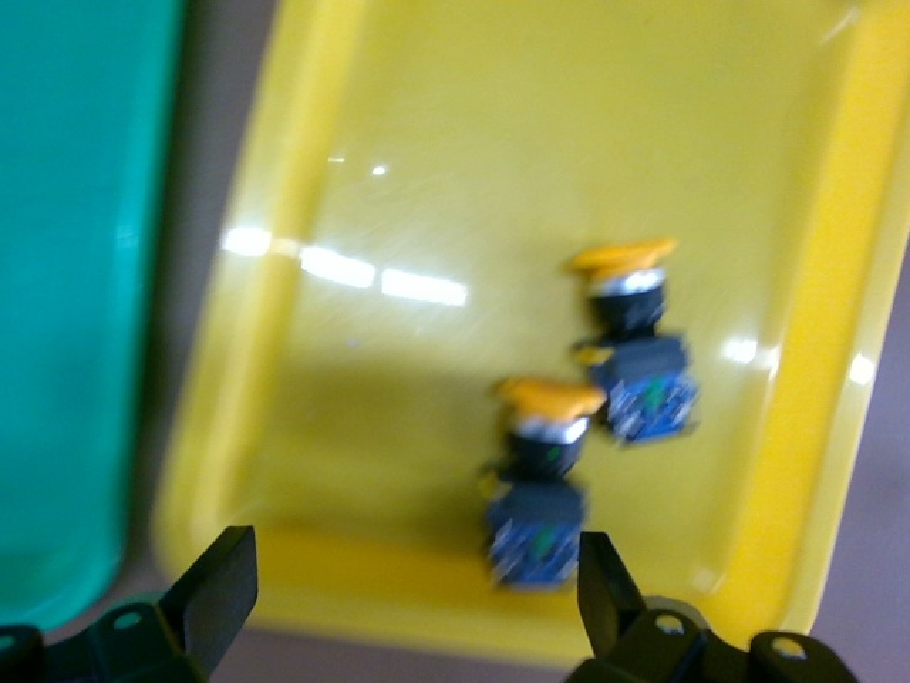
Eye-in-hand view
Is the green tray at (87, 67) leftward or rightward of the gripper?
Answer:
left
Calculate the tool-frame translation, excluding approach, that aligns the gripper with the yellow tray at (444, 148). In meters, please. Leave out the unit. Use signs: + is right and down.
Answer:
0.006, -0.132
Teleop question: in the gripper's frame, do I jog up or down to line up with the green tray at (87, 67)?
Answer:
up
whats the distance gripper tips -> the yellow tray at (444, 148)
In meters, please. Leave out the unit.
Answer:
0.152
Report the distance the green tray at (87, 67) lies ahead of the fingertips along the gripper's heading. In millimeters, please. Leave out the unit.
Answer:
56
